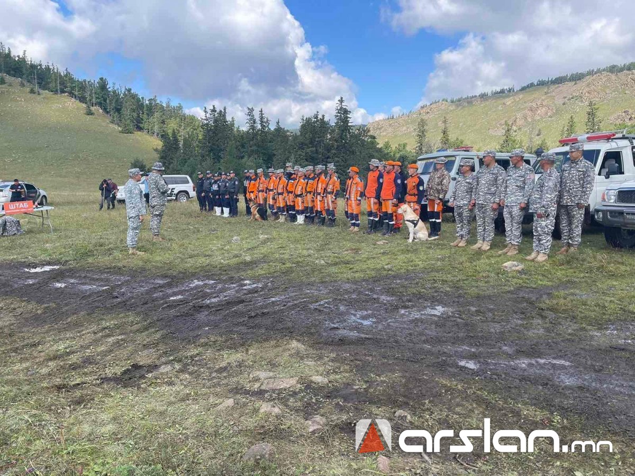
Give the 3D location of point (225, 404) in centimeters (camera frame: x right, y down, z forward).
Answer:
(-63, 114, 295)

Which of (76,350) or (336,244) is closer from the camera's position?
(76,350)

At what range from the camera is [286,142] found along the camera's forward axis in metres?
45.8

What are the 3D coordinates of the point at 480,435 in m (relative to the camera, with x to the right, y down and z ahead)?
(0.98, 1.19, 2.60)

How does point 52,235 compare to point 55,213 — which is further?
point 55,213

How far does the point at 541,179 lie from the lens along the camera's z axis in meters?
7.54

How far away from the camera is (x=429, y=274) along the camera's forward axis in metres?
6.85

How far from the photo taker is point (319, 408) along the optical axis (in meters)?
2.89

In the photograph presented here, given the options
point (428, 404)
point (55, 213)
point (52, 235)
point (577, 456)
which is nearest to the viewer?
point (577, 456)

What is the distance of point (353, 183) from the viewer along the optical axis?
465 inches

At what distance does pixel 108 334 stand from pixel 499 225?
359 inches

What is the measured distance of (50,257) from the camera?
30.8 feet

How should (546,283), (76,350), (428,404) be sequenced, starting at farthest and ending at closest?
(546,283) > (76,350) > (428,404)

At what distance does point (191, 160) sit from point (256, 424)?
4226 centimetres

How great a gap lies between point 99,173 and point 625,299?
197 feet

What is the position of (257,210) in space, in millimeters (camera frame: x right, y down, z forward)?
(-2172, -994, 15734)

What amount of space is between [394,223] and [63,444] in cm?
957

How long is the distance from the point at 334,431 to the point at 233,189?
14.6 metres

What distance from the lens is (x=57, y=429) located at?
2.73 m

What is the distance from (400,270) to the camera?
7.16 m

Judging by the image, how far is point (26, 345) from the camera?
4.50 metres

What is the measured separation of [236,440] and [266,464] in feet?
0.96
